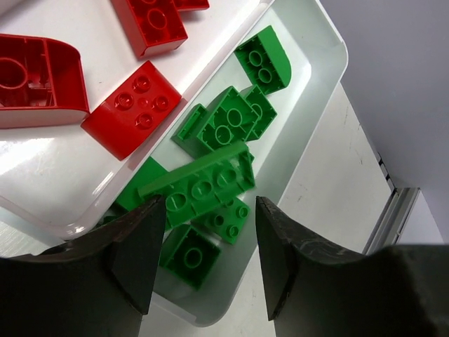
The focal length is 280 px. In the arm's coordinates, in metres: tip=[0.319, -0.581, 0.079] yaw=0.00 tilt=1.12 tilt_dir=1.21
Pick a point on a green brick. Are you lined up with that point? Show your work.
Green brick: pixel (195, 189)
Where the gripper would land if lowered straight down: (195, 202)
Gap right in the picture ≈ -0.001 m
Gap up in the picture ≈ 0.008 m
Picture right, in the arm's axes = (cos(yaw), sin(yaw)) = (cos(0.00), sin(0.00)) = (1.000, 0.000)
Picture up, in the arm's axes = (-sin(yaw), cos(yaw)) = (0.000, 1.000)
Move = gap right · picture right + gap up · picture up = -0.001 · (1.000, 0.000) + 0.008 · (0.000, 1.000) = (-0.001, 0.008) m
Goal = tip + move = (0.319, -0.581) + (-0.001, 0.008) = (0.318, -0.573) m
Length of the move = √((-0.001)² + 0.008²) = 0.008 m
Lined up (within 0.02 m)? 0.008 < 0.02, so yes
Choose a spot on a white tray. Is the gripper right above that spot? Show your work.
White tray: pixel (61, 180)
Where the gripper would land if lowered straight down: (195, 202)
Gap right in the picture ≈ -0.065 m
Gap up in the picture ≈ 0.012 m
Picture right, in the arm's axes = (cos(yaw), sin(yaw)) = (cos(0.00), sin(0.00)) = (1.000, 0.000)
Picture up, in the arm's axes = (-sin(yaw), cos(yaw)) = (0.000, 1.000)
Move = gap right · picture right + gap up · picture up = -0.065 · (1.000, 0.000) + 0.012 · (0.000, 1.000) = (-0.065, 0.012) m
Goal = tip + move = (0.319, -0.581) + (-0.065, 0.012) = (0.254, -0.569) m
Length of the move = √((-0.065)² + 0.012²) = 0.066 m
Lined up (within 0.02 m)? 0.066 ≥ 0.02, so no
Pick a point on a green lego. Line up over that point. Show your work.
Green lego: pixel (262, 57)
Where the gripper would land if lowered straight down: (195, 202)
Gap right in the picture ≈ 0.068 m
Gap up in the picture ≈ 0.117 m
Picture right, in the arm's axes = (cos(yaw), sin(yaw)) = (cos(0.00), sin(0.00)) = (1.000, 0.000)
Picture up, in the arm's axes = (-sin(yaw), cos(yaw)) = (0.000, 1.000)
Move = gap right · picture right + gap up · picture up = 0.068 · (1.000, 0.000) + 0.117 · (0.000, 1.000) = (0.068, 0.117) m
Goal = tip + move = (0.319, -0.581) + (0.068, 0.117) = (0.387, -0.464) m
Length of the move = √(0.068² + 0.117²) = 0.135 m
Lined up before moving (within 0.02 m)? 0.135 ≥ 0.02, so no
